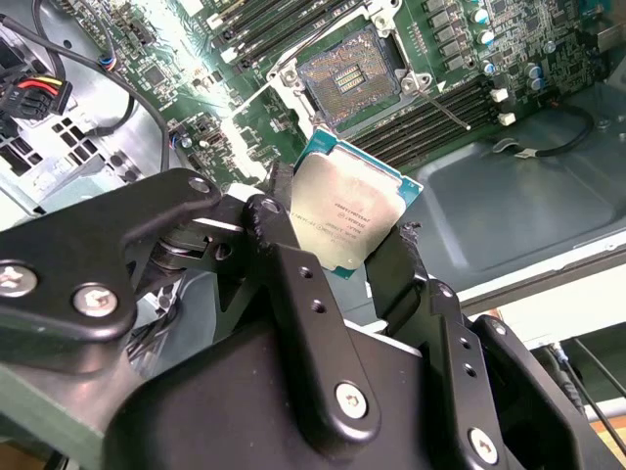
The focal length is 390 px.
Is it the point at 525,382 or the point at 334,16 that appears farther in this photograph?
the point at 334,16

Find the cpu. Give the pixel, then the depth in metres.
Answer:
[344,208], 0.143 metres

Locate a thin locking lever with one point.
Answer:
(455,119)

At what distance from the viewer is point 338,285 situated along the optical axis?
0.261 metres

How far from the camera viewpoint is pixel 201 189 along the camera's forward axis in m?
0.104

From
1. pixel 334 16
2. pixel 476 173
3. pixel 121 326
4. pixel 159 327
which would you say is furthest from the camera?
pixel 159 327

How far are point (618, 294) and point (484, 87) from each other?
0.534 ft

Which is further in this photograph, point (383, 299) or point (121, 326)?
point (383, 299)

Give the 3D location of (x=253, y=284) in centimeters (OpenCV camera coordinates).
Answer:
(-1.4, 1.3, 9.4)

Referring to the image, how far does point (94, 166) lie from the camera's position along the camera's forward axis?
0.244 meters

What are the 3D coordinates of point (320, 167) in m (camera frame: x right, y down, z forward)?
(0.003, -0.023, 0.139)

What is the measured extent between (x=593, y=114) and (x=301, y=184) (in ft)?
0.749

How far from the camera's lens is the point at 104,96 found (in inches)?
11.80

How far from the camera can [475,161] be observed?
0.293 meters

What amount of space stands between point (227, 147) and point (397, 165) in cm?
13.8

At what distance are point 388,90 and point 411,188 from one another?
0.164 meters

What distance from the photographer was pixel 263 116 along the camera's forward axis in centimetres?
29.5

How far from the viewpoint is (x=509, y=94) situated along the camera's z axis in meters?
0.272

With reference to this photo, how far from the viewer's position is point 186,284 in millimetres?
382
